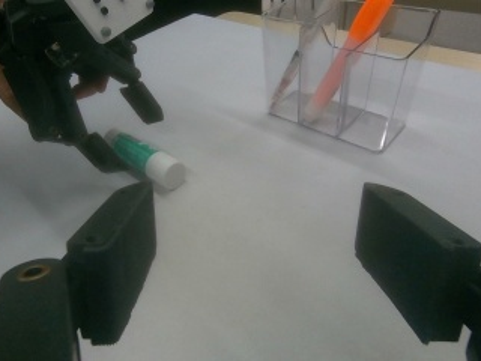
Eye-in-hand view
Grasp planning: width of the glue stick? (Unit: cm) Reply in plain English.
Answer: I'd say 2.4 centimetres.
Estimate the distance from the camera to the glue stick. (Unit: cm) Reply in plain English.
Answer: Around 27.9 centimetres.
